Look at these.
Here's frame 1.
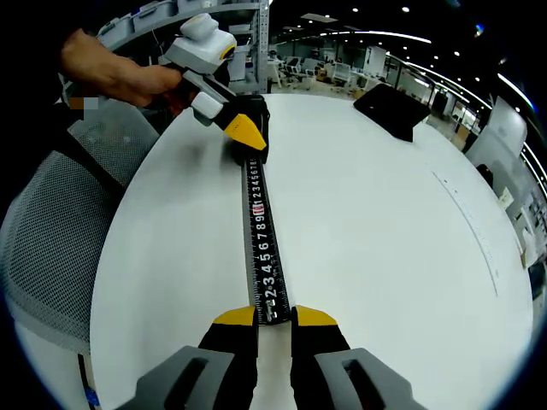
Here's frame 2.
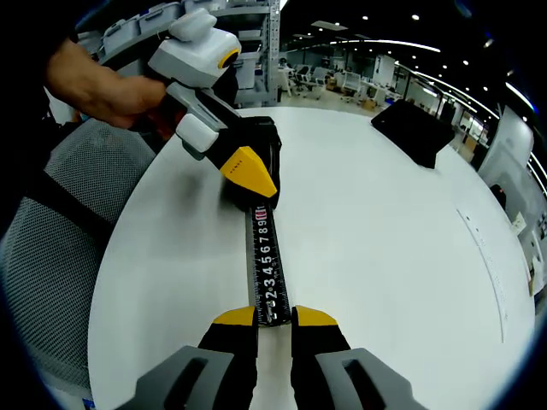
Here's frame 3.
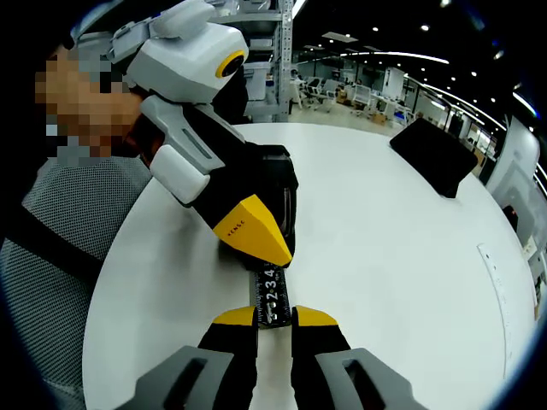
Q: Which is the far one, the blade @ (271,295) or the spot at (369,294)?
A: the spot at (369,294)
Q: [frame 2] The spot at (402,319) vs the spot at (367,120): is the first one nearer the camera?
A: yes
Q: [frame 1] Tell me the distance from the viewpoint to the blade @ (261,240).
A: 145mm
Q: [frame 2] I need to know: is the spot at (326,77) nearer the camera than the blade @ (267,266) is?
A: no
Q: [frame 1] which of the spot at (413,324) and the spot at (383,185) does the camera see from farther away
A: the spot at (383,185)
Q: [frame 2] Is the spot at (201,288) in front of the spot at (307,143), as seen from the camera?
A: yes
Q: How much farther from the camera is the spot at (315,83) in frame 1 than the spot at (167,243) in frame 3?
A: 3106mm
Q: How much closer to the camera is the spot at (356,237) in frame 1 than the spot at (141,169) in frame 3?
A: 82mm
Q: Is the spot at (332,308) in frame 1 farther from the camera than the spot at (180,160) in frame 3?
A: yes
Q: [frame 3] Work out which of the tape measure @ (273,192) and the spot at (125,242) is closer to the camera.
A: the tape measure @ (273,192)
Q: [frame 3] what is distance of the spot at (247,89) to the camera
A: 826mm
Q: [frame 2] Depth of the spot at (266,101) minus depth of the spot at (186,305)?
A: 710mm
